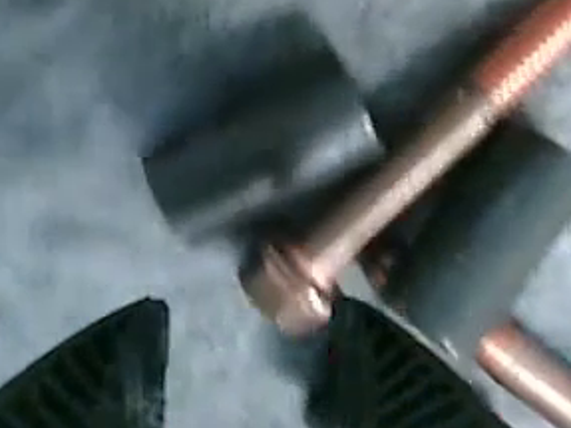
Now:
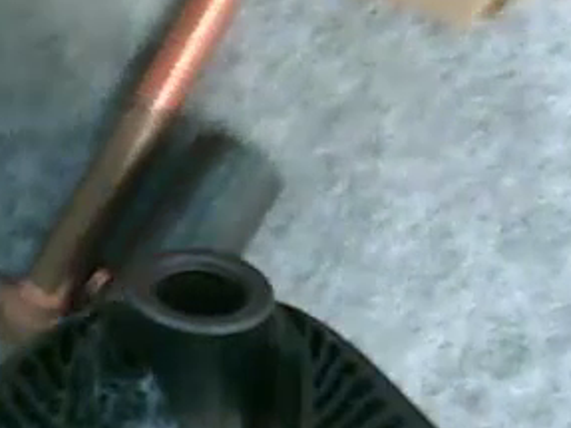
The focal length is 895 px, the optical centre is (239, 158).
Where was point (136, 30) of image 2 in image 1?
[473, 7]
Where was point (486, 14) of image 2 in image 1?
out of view
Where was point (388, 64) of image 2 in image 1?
out of view
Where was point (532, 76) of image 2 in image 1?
out of view
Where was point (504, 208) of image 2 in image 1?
out of view
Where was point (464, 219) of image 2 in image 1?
out of view
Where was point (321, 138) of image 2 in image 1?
out of view
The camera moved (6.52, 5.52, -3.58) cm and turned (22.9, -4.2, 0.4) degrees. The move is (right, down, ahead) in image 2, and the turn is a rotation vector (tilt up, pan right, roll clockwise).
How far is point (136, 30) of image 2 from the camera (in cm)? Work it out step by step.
Same point in image 1: (473, 7)
Lens distortion: small
Corrected for the turn = (473, 7) rotated by (-22.9, 4.2, -0.4) degrees = (549, 369)
Shift in x = 549 - 136 = 413 px
Pixels from centre = 549 - 239 = 310 px
Depth = (focal length · move right - pixels from centre · move ahead) / shift = (895 · 6.52 - 310 · (-3.58)) / 413 = (5835.4 - (-1109.8)) / 413 = 6945.2 / 413 = 16.8 cm
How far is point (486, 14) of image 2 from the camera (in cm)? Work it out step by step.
Same point in image 1: out of view, so can't triangulate
Depth ≈ 15.3 cm
